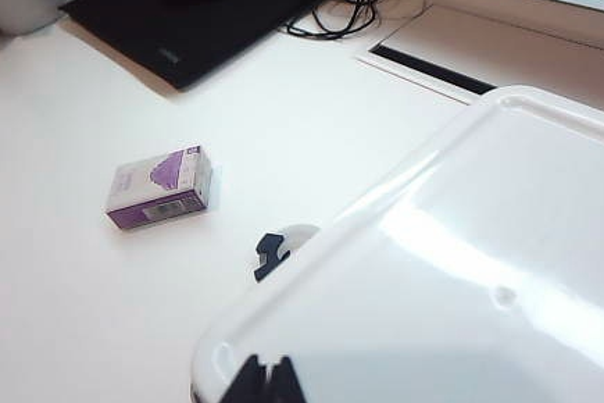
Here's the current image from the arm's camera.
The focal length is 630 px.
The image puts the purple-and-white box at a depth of 0.496 meters.
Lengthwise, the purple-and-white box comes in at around 0.083 meters.
